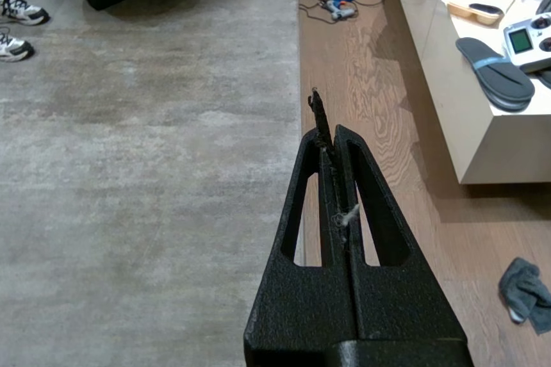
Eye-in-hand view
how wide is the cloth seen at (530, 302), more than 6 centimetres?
Yes.
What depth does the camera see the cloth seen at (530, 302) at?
That's 1.090 metres.
